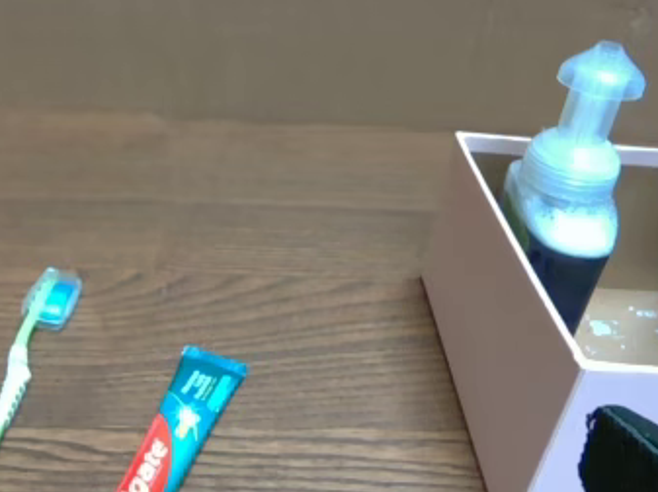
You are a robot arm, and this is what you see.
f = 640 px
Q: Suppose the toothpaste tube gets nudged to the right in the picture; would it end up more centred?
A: yes
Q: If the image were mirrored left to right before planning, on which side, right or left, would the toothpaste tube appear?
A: right
